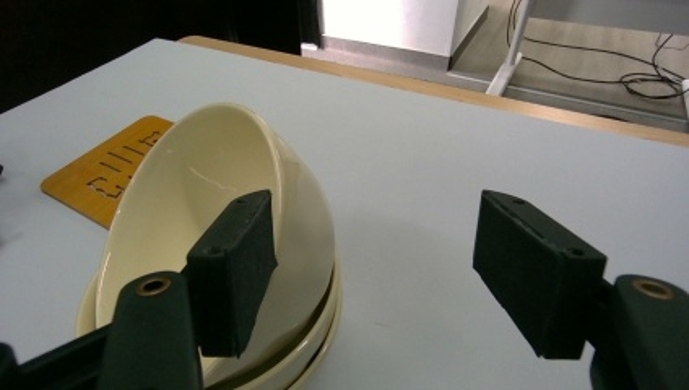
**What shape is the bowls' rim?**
Round.

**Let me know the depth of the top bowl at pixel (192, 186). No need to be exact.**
The range from the camera to the top bowl at pixel (192, 186) is 19 centimeters.

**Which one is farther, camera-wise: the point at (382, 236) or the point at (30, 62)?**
In this photo, of the point at (382, 236) and the point at (30, 62), the more distant one is the point at (30, 62).

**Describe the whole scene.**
A stack of cream bowls, the top one tilted, sits on a white table next to a flat orange-yellow piece with dark markings. Two dark gripper jaws reach in from the left and right. Beyond the table's wooden edge, black cables lie on the floor near a white table leg.

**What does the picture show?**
A robot gripper's two dark jaws are over a white table, with a stack of cream bowls by the left jaw.

